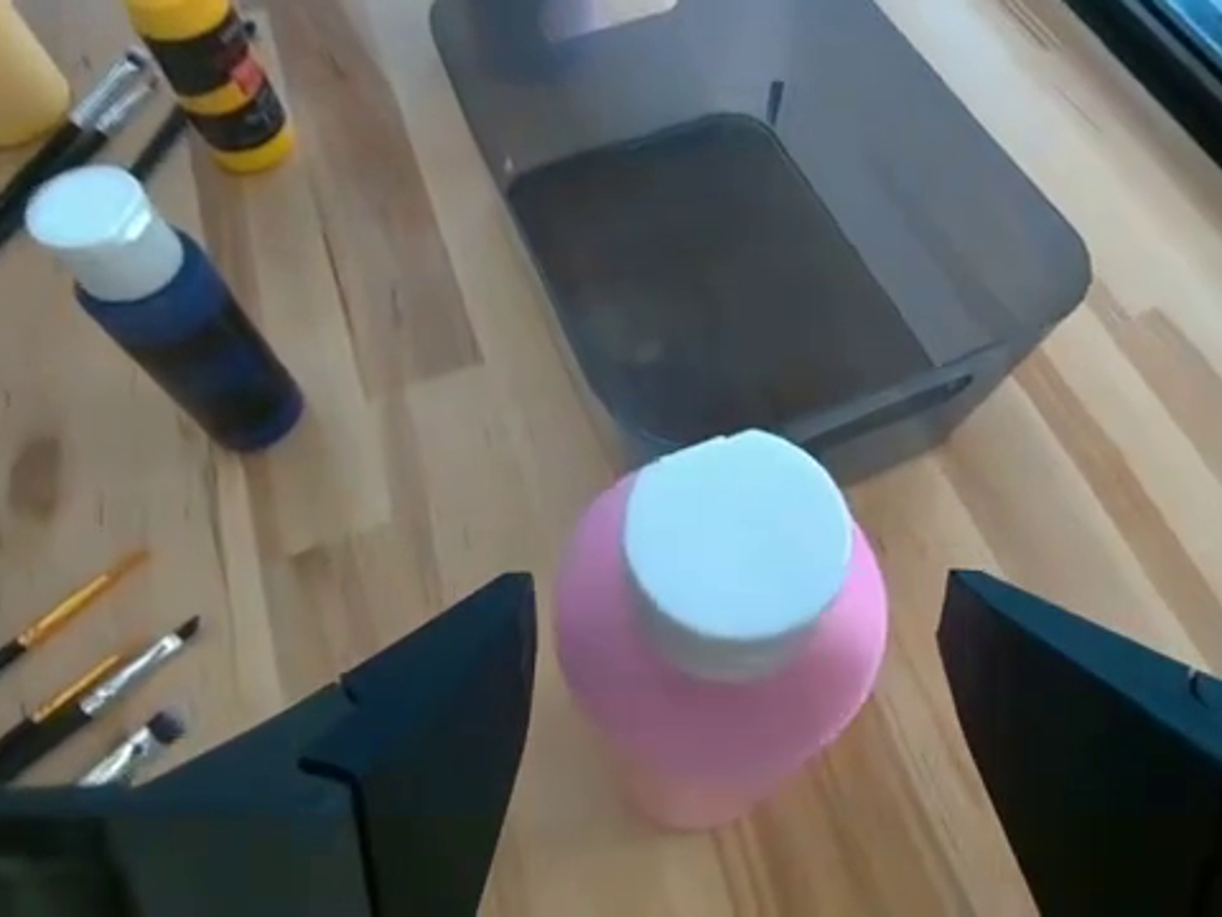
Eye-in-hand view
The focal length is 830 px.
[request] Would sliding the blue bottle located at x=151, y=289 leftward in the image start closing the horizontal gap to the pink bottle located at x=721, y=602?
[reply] no
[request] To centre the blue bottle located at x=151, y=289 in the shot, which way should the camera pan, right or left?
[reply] left
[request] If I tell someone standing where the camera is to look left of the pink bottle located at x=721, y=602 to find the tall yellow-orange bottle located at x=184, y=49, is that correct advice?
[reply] yes
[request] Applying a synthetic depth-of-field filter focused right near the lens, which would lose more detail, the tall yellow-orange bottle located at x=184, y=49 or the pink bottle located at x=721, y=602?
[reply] the tall yellow-orange bottle
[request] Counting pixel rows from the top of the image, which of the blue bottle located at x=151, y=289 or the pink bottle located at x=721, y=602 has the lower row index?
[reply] the blue bottle
